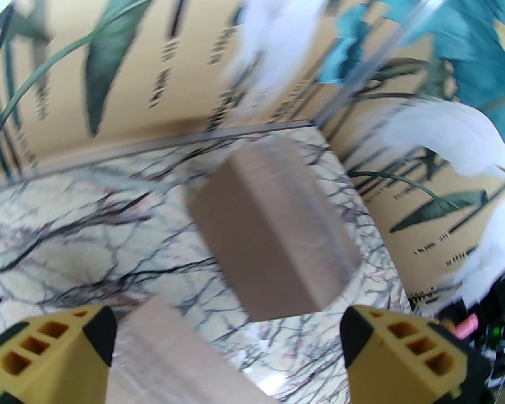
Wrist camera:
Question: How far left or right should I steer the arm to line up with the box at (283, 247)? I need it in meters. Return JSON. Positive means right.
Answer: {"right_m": 0.075}

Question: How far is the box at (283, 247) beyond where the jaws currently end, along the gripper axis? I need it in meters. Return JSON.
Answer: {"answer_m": 0.174}

